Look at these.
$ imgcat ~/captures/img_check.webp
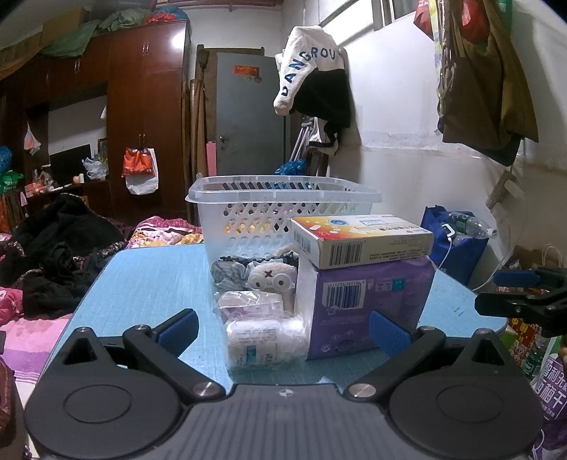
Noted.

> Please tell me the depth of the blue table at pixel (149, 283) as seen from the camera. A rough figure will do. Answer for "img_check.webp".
approximately 35 cm
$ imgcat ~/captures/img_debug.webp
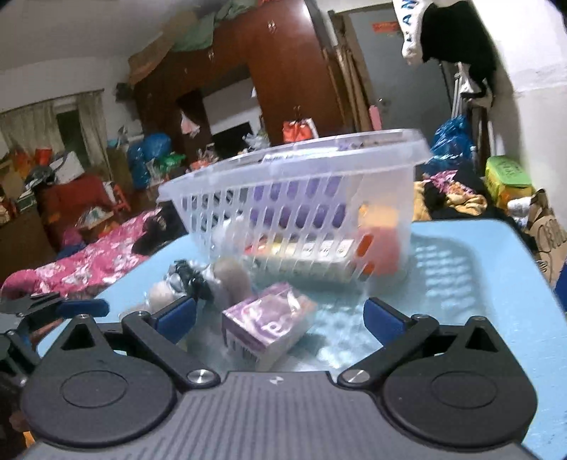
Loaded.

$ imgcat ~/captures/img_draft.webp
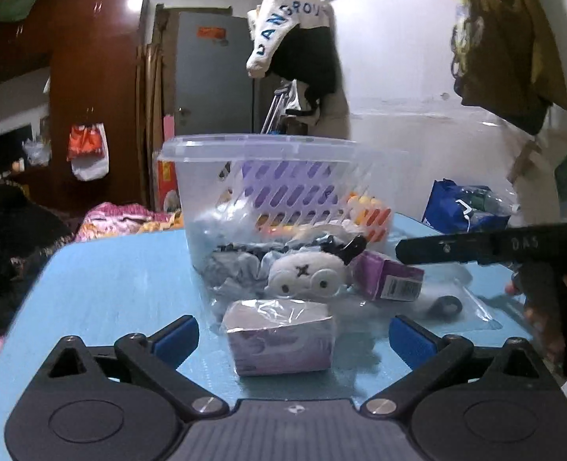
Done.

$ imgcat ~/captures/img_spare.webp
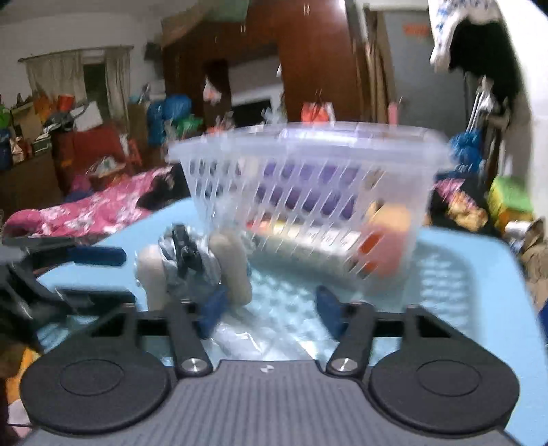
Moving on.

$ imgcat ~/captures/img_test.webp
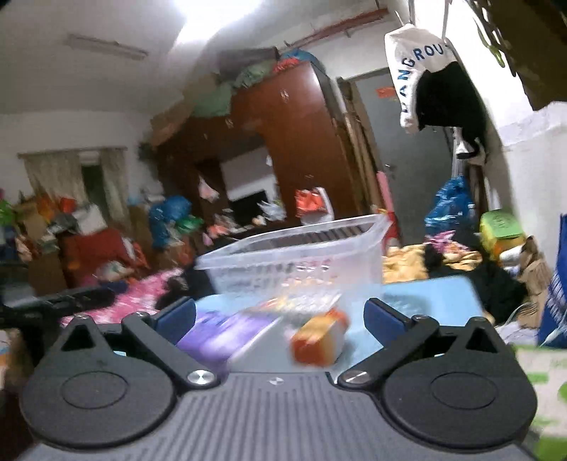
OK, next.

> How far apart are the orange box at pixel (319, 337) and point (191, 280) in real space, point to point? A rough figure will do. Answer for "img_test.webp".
approximately 139 cm
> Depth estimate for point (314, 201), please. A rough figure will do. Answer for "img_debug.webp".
approximately 21 cm
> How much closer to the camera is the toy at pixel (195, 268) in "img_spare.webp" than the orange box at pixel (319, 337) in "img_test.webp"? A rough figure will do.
9 cm
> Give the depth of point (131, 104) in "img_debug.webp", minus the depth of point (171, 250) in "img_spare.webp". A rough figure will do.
298 cm
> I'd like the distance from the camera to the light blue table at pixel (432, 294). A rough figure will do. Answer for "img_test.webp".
approximately 35 cm
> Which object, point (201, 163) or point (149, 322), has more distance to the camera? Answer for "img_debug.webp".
point (201, 163)
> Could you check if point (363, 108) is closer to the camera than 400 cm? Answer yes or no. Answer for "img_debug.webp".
yes
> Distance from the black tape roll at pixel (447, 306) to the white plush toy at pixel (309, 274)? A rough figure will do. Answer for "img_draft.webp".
approximately 16 cm
